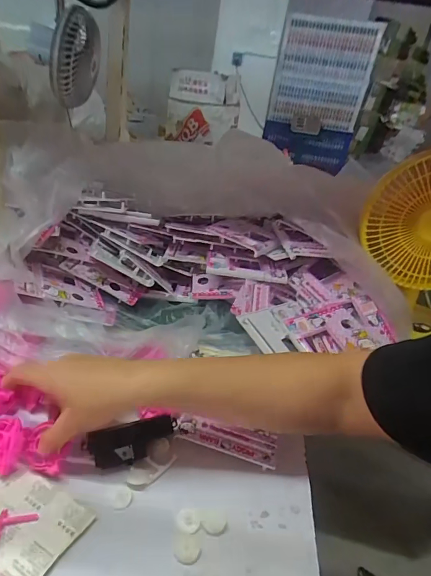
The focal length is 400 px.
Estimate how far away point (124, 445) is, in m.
0.431
